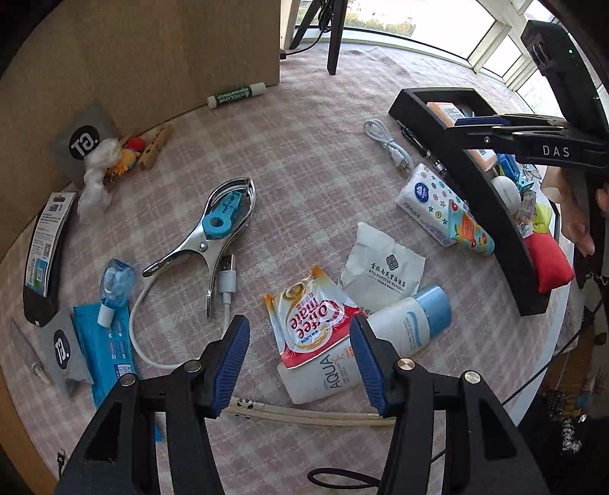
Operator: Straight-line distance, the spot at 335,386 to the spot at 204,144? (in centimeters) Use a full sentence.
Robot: As the crow flies, the spot at 335,386 to the spot at 204,144 is 23.9 centimeters.
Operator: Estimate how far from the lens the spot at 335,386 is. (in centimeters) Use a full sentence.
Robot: The distance from the camera to the spot at 335,386 is 14.2 centimeters.
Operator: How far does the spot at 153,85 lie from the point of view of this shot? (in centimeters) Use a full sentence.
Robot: The spot at 153,85 has a depth from the camera of 15.1 centimeters.
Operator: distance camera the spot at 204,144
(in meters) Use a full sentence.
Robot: The estimated depth of the spot at 204,144 from the camera is 0.197 meters.
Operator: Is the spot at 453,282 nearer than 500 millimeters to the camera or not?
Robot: Yes.
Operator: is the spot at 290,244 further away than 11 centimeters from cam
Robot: Yes.
